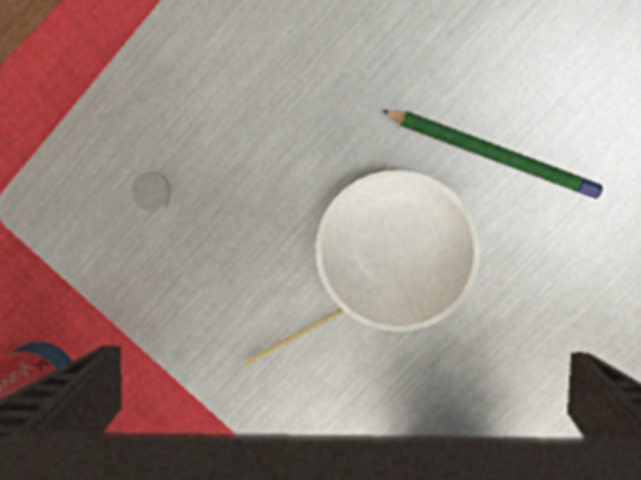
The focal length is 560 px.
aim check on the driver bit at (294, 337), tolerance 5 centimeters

nope

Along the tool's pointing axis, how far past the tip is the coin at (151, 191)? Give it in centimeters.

20.9 centimeters in the pointing direction.

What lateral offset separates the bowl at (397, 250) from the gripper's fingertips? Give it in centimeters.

Something like 2.6 centimeters right.

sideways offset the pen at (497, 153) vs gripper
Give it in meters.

0.078 meters right, more or less.

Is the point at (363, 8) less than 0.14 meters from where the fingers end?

nope

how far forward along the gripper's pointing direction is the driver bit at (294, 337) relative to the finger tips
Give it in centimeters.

Something like 20.1 centimeters.

